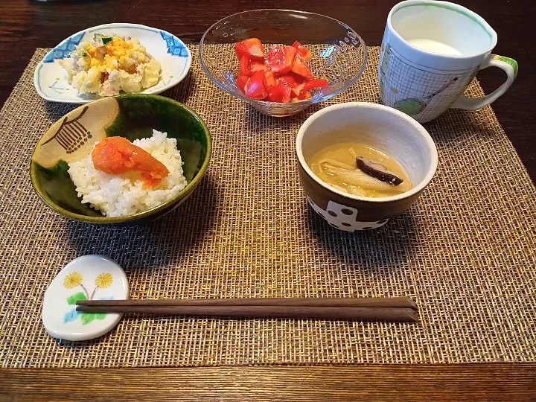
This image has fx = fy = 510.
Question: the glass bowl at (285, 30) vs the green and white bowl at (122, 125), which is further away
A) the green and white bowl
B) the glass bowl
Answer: B

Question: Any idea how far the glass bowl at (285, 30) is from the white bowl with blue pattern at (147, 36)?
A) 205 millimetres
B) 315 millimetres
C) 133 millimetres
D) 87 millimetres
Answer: C

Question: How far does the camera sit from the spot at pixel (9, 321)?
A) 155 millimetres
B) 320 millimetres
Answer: B

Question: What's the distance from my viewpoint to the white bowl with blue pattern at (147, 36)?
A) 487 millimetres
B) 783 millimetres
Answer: A

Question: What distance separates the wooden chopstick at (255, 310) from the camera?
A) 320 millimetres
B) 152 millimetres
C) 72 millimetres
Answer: A

